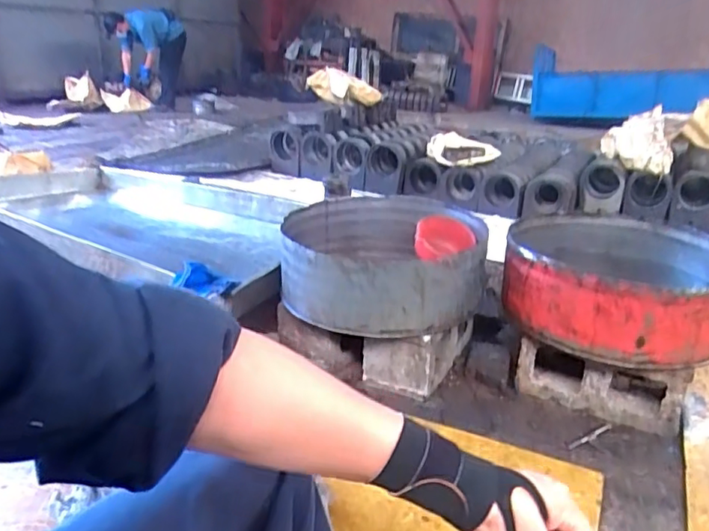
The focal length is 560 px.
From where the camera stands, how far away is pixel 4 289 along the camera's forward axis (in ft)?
0.835

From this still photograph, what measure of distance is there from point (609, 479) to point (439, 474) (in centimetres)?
92.0

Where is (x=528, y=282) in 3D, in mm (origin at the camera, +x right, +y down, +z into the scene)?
(407, 39, 1286)

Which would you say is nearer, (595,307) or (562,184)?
(595,307)

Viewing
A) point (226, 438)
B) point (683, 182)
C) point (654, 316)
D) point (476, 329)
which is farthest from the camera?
point (683, 182)

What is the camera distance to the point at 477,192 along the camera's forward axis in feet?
9.427

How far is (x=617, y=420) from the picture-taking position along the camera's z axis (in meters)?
1.283

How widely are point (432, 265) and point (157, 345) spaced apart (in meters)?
0.918

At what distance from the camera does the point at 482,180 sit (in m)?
2.871

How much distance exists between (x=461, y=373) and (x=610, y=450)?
1.335 feet

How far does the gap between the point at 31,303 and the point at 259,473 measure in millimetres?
291

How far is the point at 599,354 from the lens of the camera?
1204mm

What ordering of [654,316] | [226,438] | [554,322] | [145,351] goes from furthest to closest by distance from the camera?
[554,322] → [654,316] → [226,438] → [145,351]

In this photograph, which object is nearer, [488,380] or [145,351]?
[145,351]

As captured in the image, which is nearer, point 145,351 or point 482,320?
point 145,351

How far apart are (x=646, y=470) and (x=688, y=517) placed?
0.127m

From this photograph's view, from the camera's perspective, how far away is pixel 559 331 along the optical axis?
1.240m

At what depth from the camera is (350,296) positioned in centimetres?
130.3

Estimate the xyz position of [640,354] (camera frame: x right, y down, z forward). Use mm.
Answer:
(614, 192, 1173)

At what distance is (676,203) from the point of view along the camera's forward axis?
2.560 m

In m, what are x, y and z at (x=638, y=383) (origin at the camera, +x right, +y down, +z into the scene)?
(0.731, 0.303, 1.402)

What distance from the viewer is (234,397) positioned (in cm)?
34.8

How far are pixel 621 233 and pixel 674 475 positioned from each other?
26.25 inches
